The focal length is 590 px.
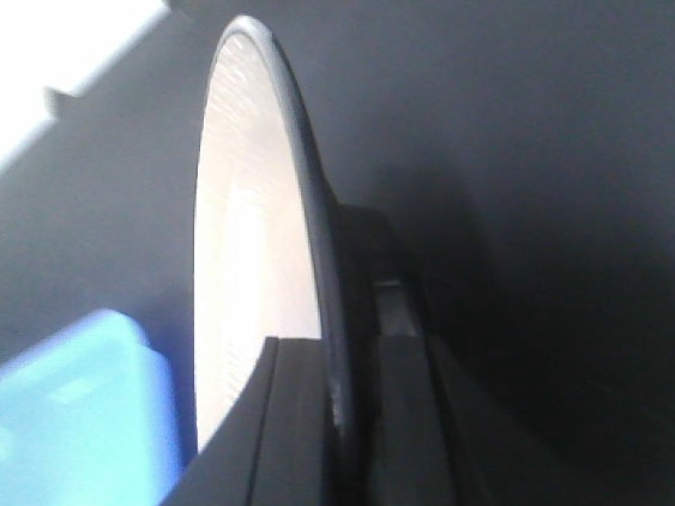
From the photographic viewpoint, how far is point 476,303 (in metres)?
0.22

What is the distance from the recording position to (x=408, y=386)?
96 millimetres

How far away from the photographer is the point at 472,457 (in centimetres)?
8.0

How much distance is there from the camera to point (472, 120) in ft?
0.77

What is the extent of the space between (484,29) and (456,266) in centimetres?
9.9

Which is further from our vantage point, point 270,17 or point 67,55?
point 67,55

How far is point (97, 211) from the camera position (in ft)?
1.45

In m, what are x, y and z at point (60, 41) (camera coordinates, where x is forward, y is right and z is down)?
(0.430, -0.200, -0.153)

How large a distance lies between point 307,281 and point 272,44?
92 millimetres

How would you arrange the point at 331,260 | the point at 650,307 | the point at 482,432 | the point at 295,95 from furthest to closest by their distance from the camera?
the point at 650,307 → the point at 295,95 → the point at 331,260 → the point at 482,432

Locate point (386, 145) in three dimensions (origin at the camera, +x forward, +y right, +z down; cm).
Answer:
(26.5, 2.2, -4.8)

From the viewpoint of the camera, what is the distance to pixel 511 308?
212 mm

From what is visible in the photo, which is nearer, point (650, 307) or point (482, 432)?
point (482, 432)

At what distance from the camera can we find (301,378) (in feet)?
0.33

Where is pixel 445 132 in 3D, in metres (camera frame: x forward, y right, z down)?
(0.244, 0.045, -0.050)

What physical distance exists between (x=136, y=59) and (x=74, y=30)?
1.78 inches

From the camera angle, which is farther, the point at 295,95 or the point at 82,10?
the point at 82,10

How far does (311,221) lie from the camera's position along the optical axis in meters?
0.11

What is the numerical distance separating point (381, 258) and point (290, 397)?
0.11 metres

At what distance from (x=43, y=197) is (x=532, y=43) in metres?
0.43

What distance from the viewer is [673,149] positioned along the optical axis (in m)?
0.18

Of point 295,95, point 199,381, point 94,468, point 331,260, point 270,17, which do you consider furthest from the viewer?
point 94,468

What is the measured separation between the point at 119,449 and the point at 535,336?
0.945 ft
